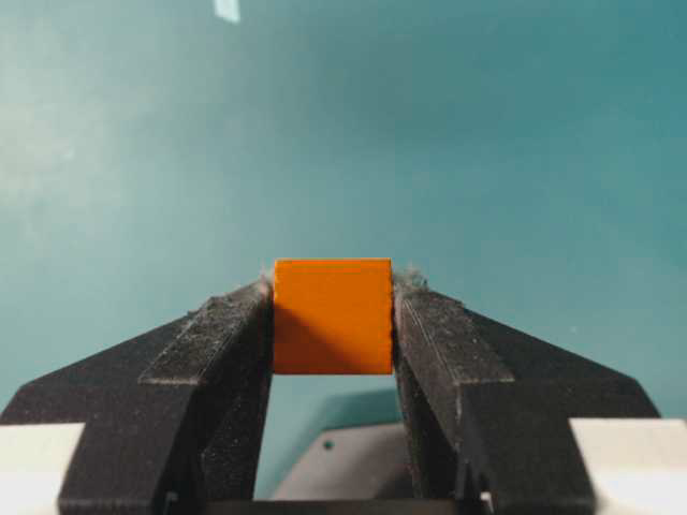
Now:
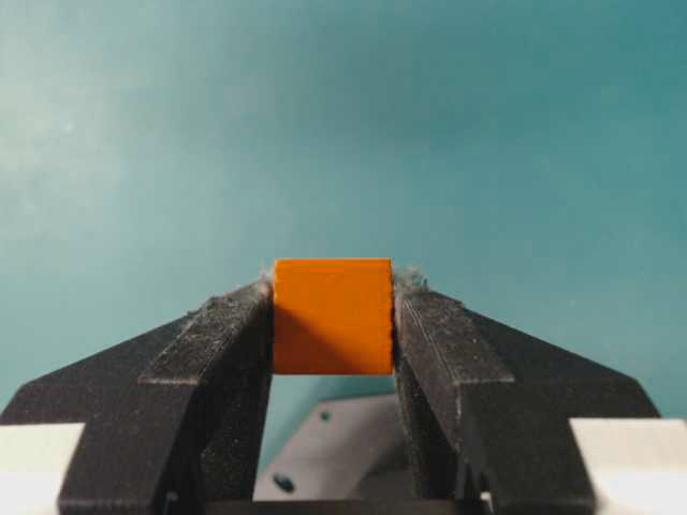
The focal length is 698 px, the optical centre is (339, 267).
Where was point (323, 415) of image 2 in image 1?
[326, 444]
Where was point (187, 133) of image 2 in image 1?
[189, 157]
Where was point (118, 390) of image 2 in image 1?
on the gripper
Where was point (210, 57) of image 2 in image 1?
[213, 80]
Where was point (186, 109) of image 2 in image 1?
[188, 133]
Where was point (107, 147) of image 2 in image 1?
[109, 170]
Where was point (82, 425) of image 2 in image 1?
on the gripper
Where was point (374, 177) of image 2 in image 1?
[377, 203]
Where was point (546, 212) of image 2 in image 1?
[551, 240]
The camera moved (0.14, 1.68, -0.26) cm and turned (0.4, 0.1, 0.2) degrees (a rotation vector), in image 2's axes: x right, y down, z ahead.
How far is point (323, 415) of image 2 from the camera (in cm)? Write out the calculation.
Match in image 1: (326, 444)
Lens distortion: small
Corrected for the turn = (326, 444) rotated by (-0.4, -0.1, -0.2) degrees = (325, 449)
Parallax in y = 449 - 415 = 34 px
Pixels from centre = 449 - 267 = 182 px
Depth = (focal length * move down - pixels from centre * move ahead) / parallax = (698 * 1.68 - 182 * (-0.26)) / 34 = (1172.64 - (-47.32)) / 34 = 1219.96 / 34 = 35.9 cm
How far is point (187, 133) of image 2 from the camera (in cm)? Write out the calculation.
Match in image 1: (189, 157)
Lens distortion: small
Corrected for the turn = (189, 157) rotated by (-0.4, -0.1, -0.2) degrees = (188, 162)
Parallax in y = 162 - 133 = 29 px
Pixels from centre = 162 - 267 = -105 px
Depth = (focal length * move down - pixels from centre * move ahead) / parallax = (698 * 1.68 - (-105) * (-0.26)) / 29 = (1172.64 - 27.3) / 29 = 1145.34 / 29 = 39.5 cm
